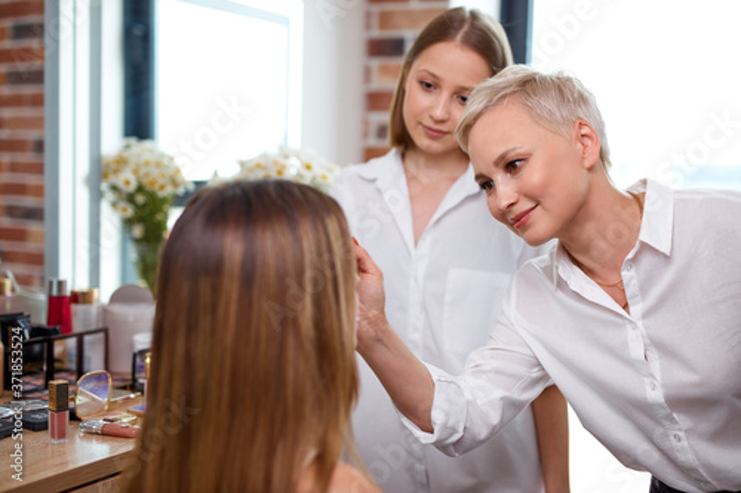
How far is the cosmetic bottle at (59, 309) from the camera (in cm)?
170.3
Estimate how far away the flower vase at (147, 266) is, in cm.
225.4
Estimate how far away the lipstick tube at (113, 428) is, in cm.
136.3
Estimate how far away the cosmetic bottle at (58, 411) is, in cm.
130.7
